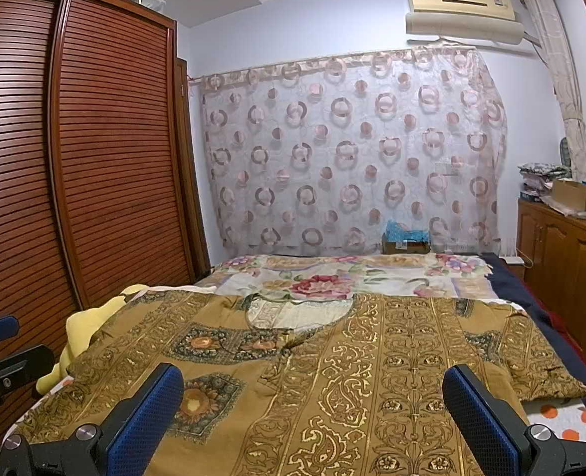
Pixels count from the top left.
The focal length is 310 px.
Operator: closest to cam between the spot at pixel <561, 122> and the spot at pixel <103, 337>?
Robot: The spot at pixel <103, 337>.
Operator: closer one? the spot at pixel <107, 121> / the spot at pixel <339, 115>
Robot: The spot at pixel <107, 121>.
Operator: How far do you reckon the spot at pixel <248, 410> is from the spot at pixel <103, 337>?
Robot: 0.27 meters.
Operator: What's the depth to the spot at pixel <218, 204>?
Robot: 2.41 meters.
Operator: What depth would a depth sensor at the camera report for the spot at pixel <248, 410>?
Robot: 0.28 meters.
